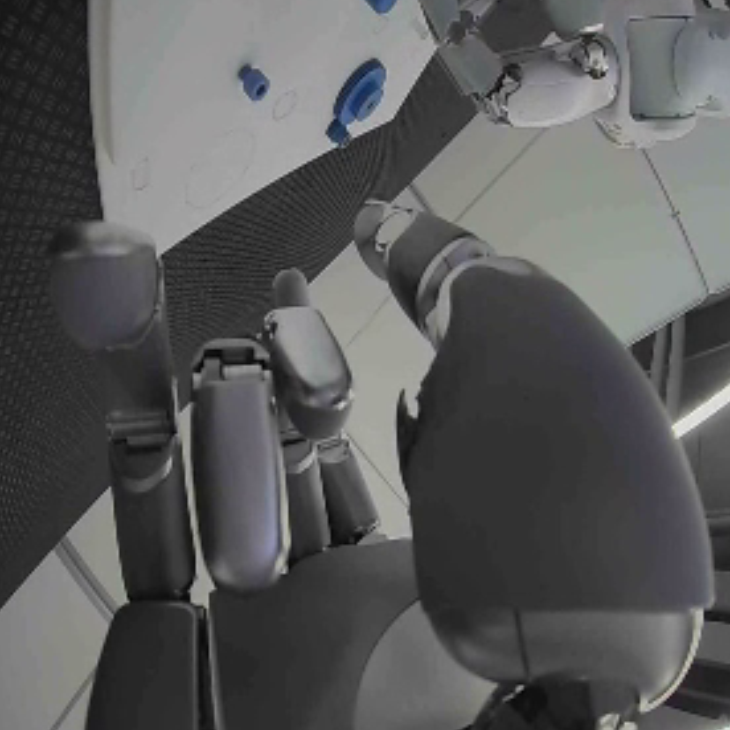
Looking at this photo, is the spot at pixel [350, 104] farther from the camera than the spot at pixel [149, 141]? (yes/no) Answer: yes
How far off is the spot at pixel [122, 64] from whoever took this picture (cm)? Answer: 11
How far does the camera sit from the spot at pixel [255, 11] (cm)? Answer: 14
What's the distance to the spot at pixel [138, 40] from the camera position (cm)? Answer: 10
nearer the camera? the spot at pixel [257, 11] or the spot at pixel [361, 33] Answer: spot at pixel [257, 11]
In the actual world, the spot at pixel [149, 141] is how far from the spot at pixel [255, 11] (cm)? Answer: 8
